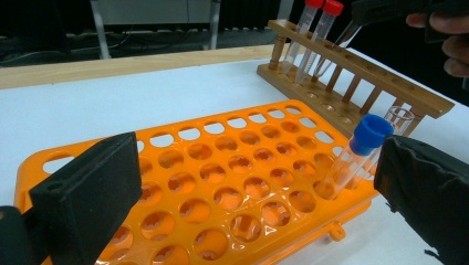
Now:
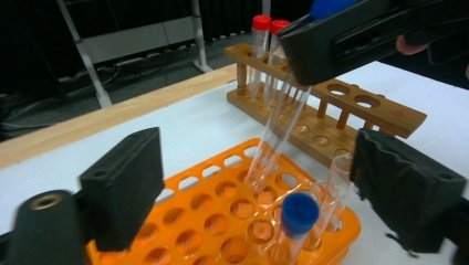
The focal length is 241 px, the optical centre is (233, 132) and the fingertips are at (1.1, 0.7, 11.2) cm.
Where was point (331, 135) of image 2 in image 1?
[354, 117]
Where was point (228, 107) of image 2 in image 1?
[257, 78]
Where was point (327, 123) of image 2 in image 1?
[352, 107]
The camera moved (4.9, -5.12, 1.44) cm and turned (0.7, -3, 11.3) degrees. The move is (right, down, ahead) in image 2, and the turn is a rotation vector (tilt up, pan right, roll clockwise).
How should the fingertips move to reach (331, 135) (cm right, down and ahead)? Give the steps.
Same point in image 1: (354, 117)
Lens distortion: small
Without the rotation = (354, 117) rotated by (-0.7, 3, -11.3) degrees = (365, 94)
Disparity in y = 94 − 135 = -41 px
Pixels from centre = 94 − 132 = -38 px
Depth = (focal length × move down − pixels from centre × move ahead) / disparity = (241 × (-5.12) − (-38) × 1.44) / (-41) = (-1233.92 − (-54.72)) / (-41) = -1179.2 / (-41) = 28.8 cm
Right of the camera = (x − centre x) × depth / focal length = (331 − 233) × 28.8 / 241 = 11.7 cm
Down from the camera = (y − centre y) × depth / focal length = (135 − 132) × 28.8 / 241 = 0.4 cm
From the fingertips = (right, down, depth) − fingertips = (11.7, 0.4, 28.8) − (1.1, 0.7, 11.2) = (10.6, -0.3, 17.6) cm
Between the fingers? no
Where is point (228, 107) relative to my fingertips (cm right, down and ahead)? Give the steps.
Same point in image 1: (257, 78)
Lens distortion: small
Without the rotation = (257, 78) rotated by (-0.7, 3, -11.3) degrees = (259, 76)
Disparity in x = 259 − 228 = 31 px
Pixels from centre = 259 − 233 = 26 px
Depth = (focal length × move right − pixels from centre × move ahead) / disparity = (241 × 4.9 − 26 × 1.44) / 31 = (1180.9 − 37.44) / 31 = 1143.46 / 31 = 36.9 cm
Right of the camera = (x − centre x) × depth / focal length = (228 − 233) × 36.9 / 241 = -0.8 cm
Down from the camera = (y − centre y) × depth / focal length = (107 − 132) × 36.9 / 241 = -3.8 cm
From the fingertips = (right, down, depth) − fingertips = (-0.8, -3.8, 36.9) − (1.1, 0.7, 11.2) = (-1.9, -4.5, 25.7) cm
Between the fingers? no
